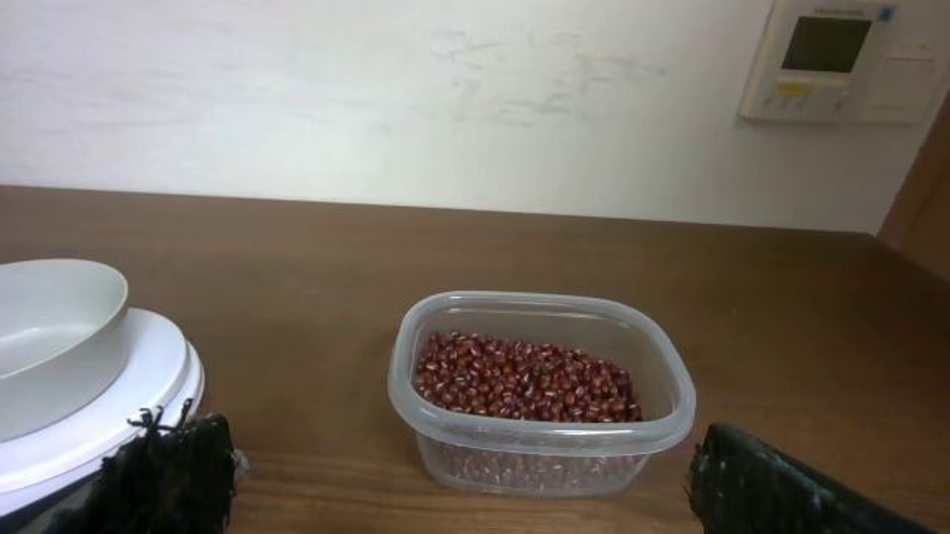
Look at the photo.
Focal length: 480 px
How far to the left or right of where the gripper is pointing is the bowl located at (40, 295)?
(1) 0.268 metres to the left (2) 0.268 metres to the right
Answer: 1
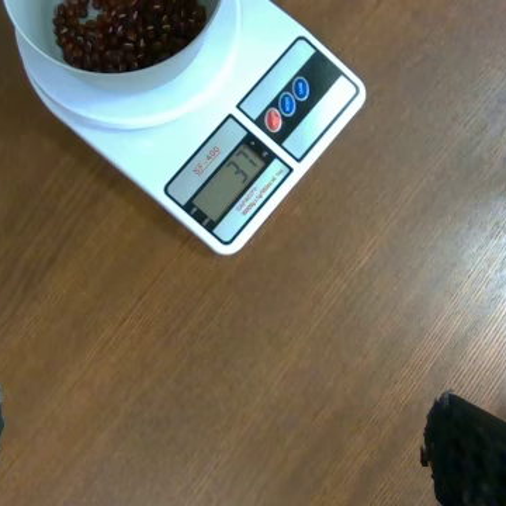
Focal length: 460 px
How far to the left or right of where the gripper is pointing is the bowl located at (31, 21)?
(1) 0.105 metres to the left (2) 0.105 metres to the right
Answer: 1
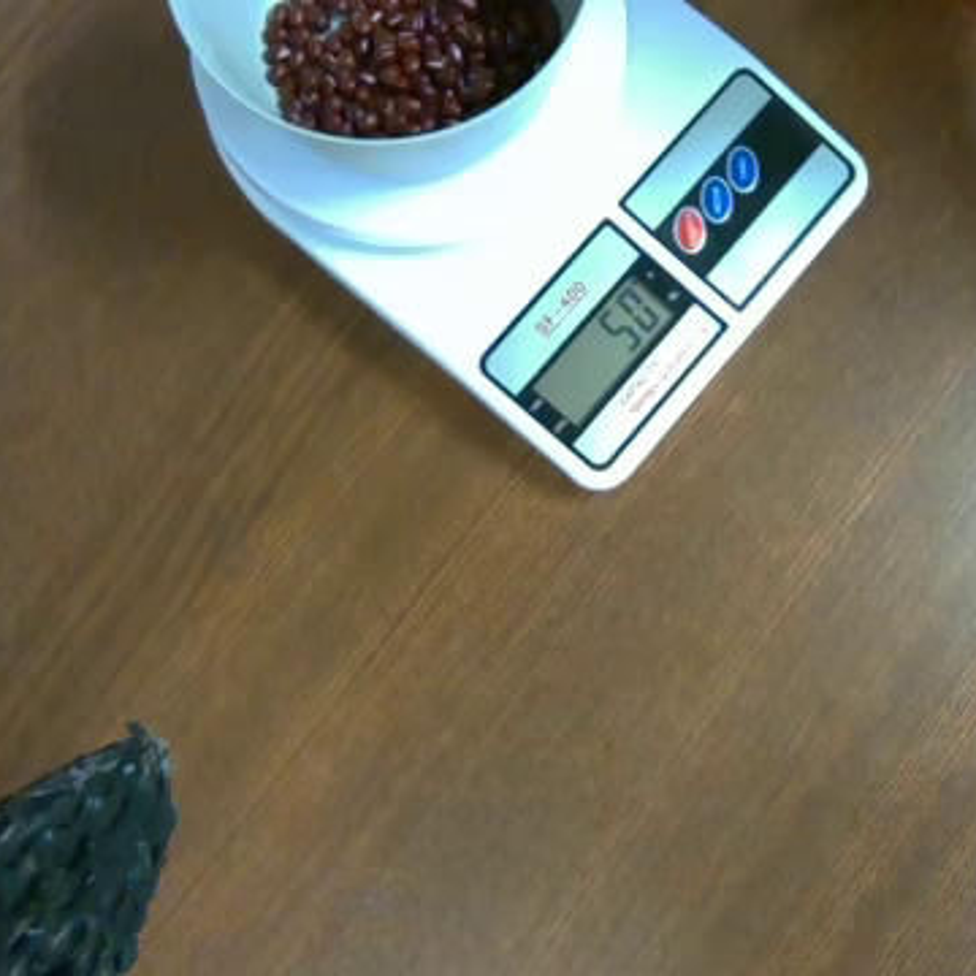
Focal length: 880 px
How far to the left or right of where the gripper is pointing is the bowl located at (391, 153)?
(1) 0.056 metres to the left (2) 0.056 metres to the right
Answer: 1
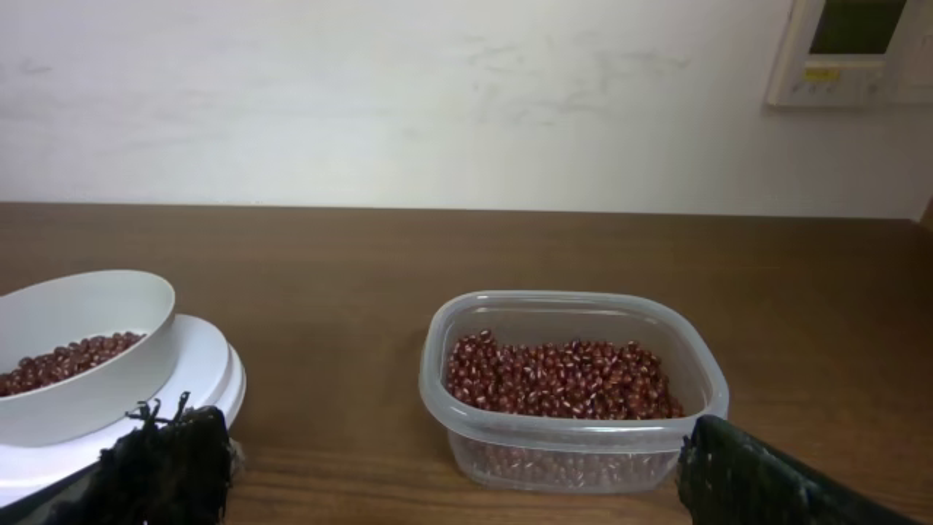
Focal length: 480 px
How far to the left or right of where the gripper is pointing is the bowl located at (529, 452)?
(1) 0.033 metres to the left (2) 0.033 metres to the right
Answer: 2
